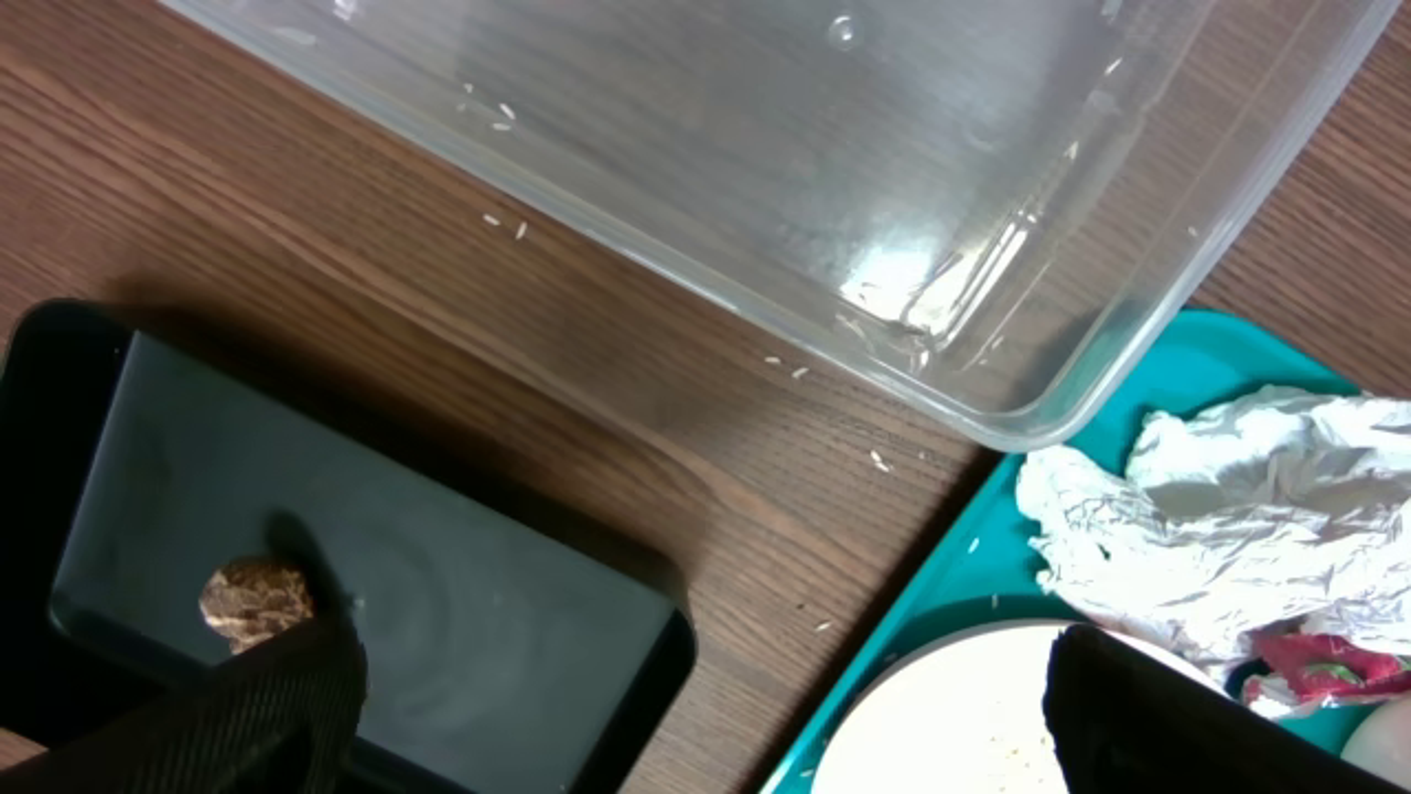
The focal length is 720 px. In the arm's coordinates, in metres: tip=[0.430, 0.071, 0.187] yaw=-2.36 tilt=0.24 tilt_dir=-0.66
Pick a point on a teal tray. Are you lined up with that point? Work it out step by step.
Teal tray: at (1218, 356)
Where the gripper would land: (721, 380)
Error right in the image ≈ 0.185 m
Error up in the image ≈ 0.015 m
Image right, in the arm's axes = (cos(yaw), sin(yaw)) = (cos(-2.36), sin(-2.36)) = (-0.710, -0.704)
Image up, in the arm's axes = (-sin(yaw), cos(yaw)) = (0.704, -0.710)
Move = error right × image right + error up × image up = 0.185 × (-0.710, -0.704) + 0.015 × (0.704, -0.710) = (-0.121, -0.141) m
Goal = tip + move = (0.430, 0.071) + (-0.121, -0.141) = (0.309, -0.070) m
Length of the move = √((-0.121)² + (-0.141)²) = 0.186 m
Lined up (within 0.02 m)? 0.186 ≥ 0.02, so no
